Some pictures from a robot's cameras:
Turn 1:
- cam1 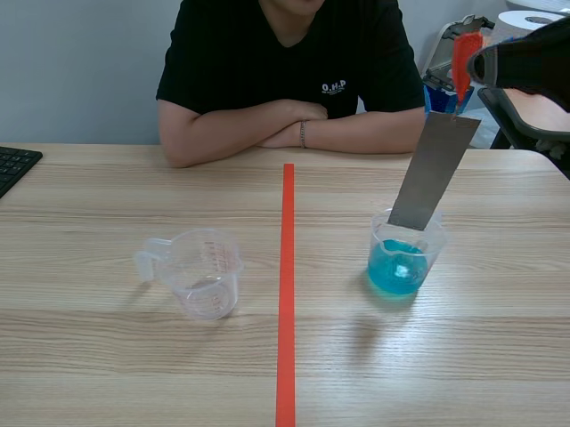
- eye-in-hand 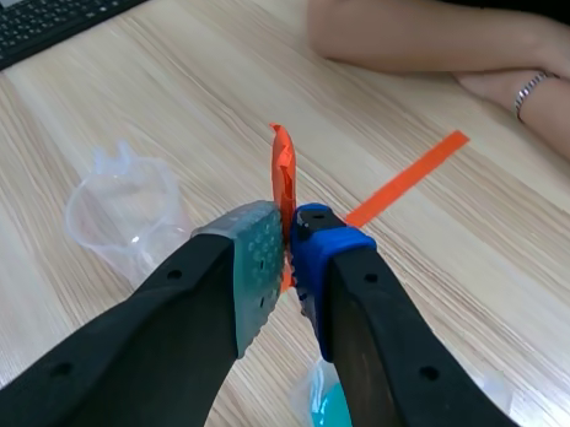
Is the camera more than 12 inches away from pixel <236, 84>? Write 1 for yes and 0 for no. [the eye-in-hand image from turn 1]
1

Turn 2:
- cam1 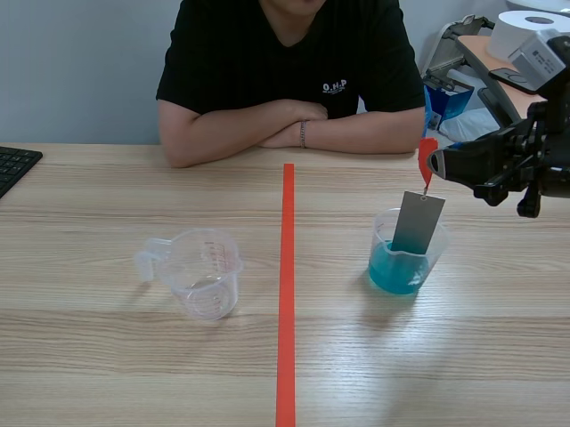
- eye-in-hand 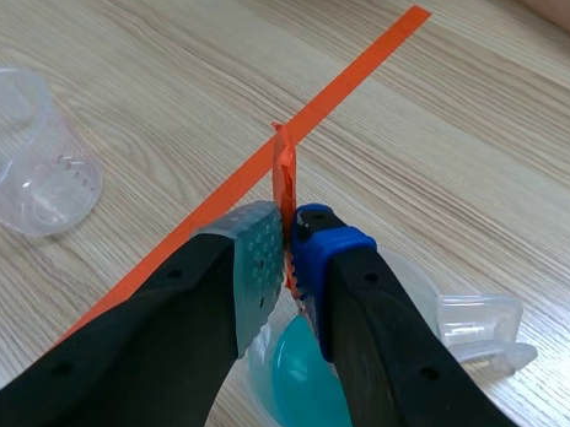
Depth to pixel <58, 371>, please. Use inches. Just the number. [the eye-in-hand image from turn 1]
2.6

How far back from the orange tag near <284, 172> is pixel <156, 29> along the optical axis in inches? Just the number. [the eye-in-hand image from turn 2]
13.0

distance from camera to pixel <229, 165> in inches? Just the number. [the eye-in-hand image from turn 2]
14.5

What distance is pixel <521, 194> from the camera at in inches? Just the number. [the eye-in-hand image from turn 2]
12.3

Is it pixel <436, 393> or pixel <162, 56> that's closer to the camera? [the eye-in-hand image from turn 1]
pixel <436, 393>

